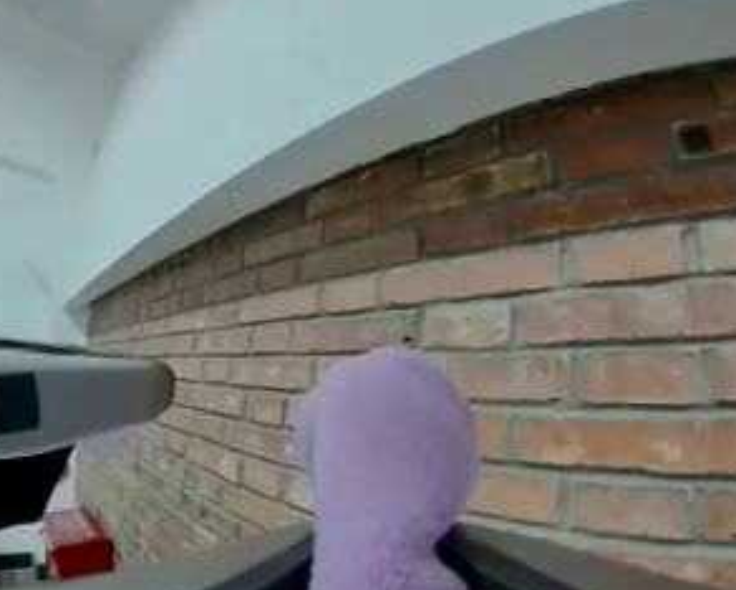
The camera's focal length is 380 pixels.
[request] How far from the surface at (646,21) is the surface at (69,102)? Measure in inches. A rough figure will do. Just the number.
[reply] 112
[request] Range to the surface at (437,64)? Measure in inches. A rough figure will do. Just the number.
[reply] 13
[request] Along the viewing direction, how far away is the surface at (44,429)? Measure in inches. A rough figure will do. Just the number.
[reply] 3
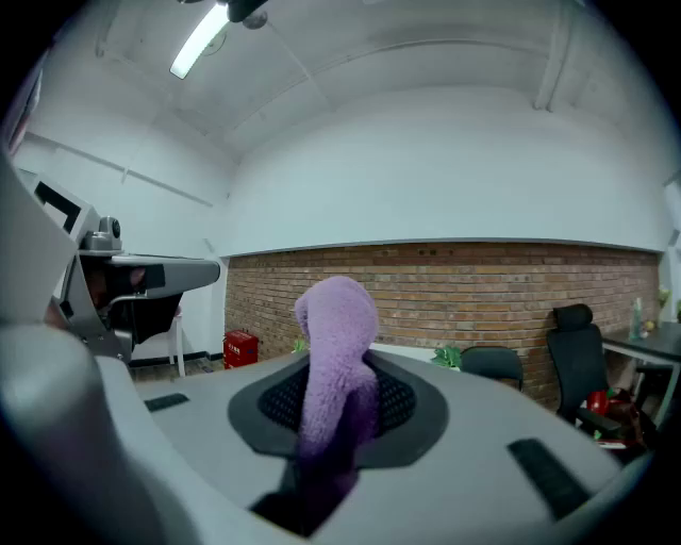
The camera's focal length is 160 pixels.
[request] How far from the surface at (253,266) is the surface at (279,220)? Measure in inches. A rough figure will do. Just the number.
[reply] 27
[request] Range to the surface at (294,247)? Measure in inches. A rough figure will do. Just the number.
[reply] 50
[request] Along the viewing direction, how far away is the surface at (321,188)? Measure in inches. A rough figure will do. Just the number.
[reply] 48
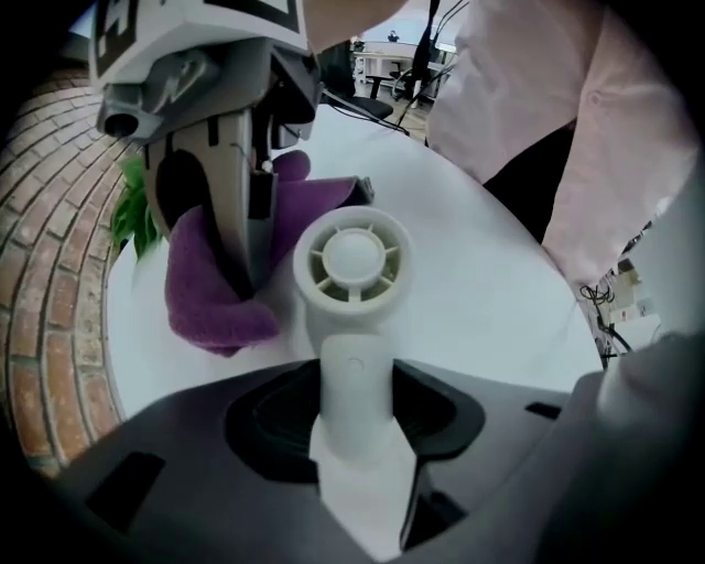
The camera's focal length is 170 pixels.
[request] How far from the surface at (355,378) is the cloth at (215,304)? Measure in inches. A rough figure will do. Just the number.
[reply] 3
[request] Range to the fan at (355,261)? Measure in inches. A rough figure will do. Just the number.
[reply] 4
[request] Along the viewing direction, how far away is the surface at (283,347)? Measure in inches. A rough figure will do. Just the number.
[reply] 5
